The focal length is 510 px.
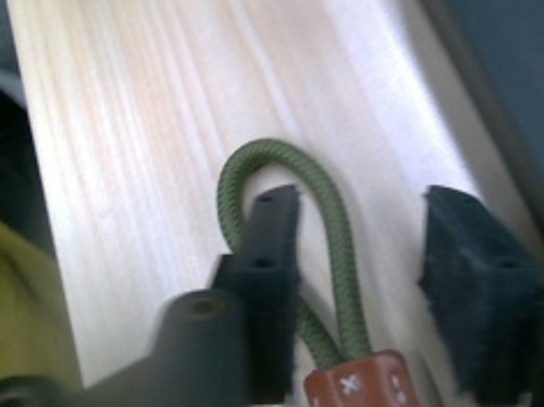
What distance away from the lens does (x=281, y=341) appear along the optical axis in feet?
0.245

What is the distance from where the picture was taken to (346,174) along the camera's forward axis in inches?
5.53

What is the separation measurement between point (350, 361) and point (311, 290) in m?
0.027

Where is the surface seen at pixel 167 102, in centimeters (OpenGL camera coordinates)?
(-3.3, 3.2, -16.4)

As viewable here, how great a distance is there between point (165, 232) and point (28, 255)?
4.97 inches

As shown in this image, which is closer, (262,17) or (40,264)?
(262,17)

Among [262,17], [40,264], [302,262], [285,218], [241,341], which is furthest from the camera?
[40,264]

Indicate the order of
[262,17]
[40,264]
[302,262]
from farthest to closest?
[40,264]
[262,17]
[302,262]

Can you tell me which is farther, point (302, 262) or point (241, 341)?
point (302, 262)

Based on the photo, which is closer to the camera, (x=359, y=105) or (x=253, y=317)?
(x=253, y=317)

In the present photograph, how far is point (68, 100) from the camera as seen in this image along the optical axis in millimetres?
177

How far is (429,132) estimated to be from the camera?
136 millimetres

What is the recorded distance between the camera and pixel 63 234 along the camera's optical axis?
6.45 inches

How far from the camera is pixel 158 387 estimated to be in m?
0.057

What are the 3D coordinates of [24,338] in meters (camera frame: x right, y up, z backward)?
(-0.099, -0.055, -0.213)

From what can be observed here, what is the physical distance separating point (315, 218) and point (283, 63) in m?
0.051

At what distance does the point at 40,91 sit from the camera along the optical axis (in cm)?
18.2

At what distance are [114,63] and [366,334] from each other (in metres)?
0.122

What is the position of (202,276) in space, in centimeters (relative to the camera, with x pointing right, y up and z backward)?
(-1.9, -2.1, -14.6)

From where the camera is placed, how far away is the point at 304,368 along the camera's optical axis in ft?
0.428

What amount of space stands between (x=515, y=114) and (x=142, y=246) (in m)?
0.112

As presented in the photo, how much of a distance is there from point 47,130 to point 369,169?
110 mm

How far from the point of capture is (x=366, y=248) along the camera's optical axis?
0.134 meters
